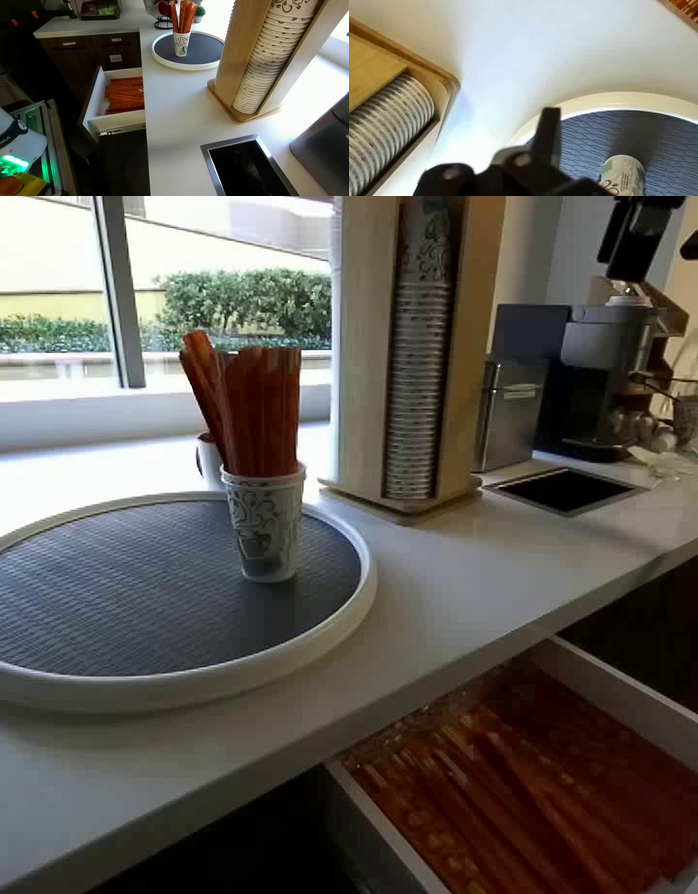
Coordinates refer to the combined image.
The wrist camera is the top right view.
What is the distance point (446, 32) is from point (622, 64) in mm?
246

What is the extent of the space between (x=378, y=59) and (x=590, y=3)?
11.47 inches

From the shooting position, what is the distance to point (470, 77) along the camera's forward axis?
1.942ft

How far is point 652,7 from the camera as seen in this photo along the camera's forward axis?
456mm

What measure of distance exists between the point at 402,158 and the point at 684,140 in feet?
1.199

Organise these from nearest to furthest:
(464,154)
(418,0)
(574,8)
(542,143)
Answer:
1. (542,143)
2. (574,8)
3. (418,0)
4. (464,154)

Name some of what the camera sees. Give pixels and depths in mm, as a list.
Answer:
- cup (626, 177): 492 mm

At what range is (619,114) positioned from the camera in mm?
508

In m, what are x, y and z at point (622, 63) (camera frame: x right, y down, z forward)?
(0.128, -0.045, 0.502)

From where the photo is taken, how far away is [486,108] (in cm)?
61.3

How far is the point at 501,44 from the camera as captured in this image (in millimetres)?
548

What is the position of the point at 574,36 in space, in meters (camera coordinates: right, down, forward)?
(0.066, -0.079, 0.507)

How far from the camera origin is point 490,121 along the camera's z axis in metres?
0.624

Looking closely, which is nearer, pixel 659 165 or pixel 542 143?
pixel 542 143

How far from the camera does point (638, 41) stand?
48.2cm

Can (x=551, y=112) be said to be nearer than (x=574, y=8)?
Yes

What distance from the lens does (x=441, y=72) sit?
58.9 centimetres

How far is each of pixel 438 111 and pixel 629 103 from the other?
0.271 meters
